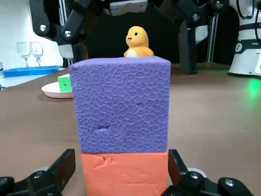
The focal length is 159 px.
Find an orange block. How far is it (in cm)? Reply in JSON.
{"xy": [124, 173], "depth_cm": 11.2}
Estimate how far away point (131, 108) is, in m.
0.099
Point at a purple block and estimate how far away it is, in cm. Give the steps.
Pixel: (122, 104)
Endpoints: (74, 105), (168, 104)
Apparent size = sqrt((168 - 74)^2 + (105 - 104)^2) = 94 px
True size: about 5.9 cm
Distance = focal length * true size / apparent size = 159 * 5.9 / 94 = 10.0 cm
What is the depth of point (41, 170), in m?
0.101
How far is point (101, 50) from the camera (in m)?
1.281
